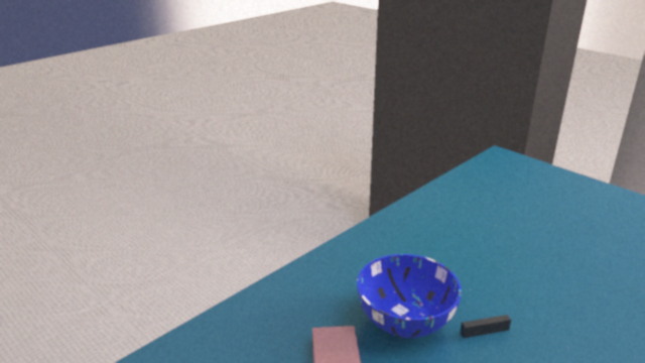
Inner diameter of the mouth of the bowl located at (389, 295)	122 millimeters
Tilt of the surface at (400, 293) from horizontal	44°
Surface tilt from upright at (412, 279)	31°
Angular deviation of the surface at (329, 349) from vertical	90°
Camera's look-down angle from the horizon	28°
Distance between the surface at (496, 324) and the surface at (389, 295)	139 millimeters
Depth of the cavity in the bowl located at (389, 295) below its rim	54 millimeters
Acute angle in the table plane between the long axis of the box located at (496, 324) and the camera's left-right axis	13°
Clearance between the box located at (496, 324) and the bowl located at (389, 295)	16 millimeters
